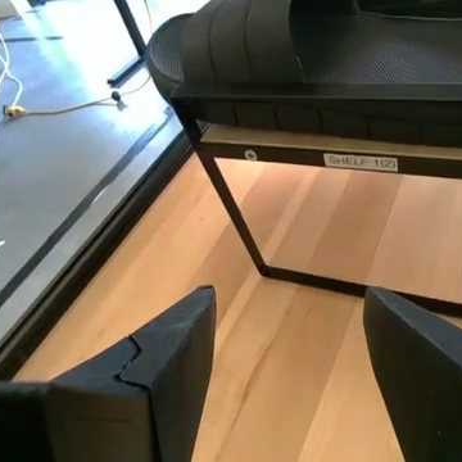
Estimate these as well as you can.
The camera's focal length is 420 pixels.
- Up/down (gripper camera) from the gripper axis to the black slide located at <279, 44>: Up.
- fingertip plane to the black slide located at <279, 44>: 4.4 in.
